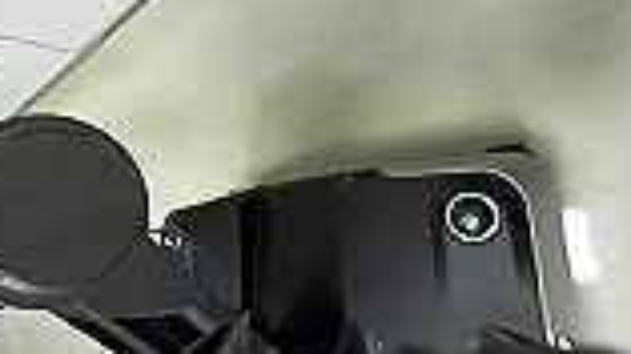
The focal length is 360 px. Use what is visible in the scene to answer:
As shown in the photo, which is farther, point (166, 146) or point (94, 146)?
point (166, 146)

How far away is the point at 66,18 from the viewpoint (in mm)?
1064

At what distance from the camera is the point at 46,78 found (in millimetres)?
1387

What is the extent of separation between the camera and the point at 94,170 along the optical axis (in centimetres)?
27.7

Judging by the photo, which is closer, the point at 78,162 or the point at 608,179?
the point at 78,162

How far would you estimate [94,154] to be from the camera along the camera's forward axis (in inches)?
11.02

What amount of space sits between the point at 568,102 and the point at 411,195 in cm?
34.6

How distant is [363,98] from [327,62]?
0.125 metres

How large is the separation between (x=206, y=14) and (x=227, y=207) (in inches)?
26.47

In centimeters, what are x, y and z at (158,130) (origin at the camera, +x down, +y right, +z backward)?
(-15.2, -51.3, -118.0)

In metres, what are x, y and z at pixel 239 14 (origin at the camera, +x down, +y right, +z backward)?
(-0.431, -0.202, -0.956)

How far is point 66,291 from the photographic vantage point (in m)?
0.256

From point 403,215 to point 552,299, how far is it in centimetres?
16.9

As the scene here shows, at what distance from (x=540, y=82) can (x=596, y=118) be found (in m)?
0.098

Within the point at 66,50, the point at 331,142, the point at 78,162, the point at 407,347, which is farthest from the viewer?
the point at 66,50

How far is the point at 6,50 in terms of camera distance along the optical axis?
1.146 meters

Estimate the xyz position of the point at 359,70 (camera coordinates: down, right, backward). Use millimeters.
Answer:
(-227, 94, -774)

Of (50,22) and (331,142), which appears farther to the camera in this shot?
(50,22)

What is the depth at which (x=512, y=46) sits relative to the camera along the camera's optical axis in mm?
623

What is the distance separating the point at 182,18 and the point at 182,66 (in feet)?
0.480

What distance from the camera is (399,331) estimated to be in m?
0.437

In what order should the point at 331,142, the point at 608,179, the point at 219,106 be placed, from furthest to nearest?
1. the point at 219,106
2. the point at 331,142
3. the point at 608,179

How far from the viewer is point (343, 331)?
1.533 feet
